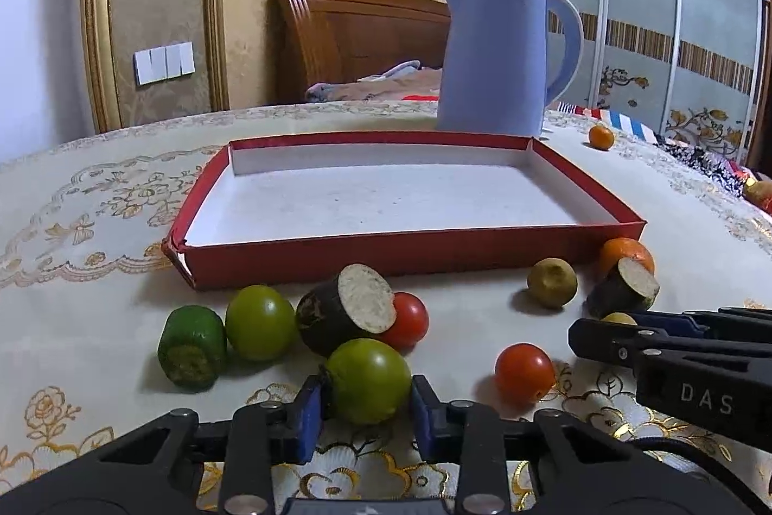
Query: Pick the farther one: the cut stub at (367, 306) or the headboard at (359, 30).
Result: The headboard.
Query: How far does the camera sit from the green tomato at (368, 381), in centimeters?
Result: About 13.8 cm.
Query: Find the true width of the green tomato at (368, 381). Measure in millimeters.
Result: About 29 mm.
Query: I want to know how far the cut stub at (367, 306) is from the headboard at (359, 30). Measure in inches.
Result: About 59.2 in.
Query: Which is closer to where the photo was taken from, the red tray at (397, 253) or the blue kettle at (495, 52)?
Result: The red tray.
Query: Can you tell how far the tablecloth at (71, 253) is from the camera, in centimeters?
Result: About 26.1 cm.
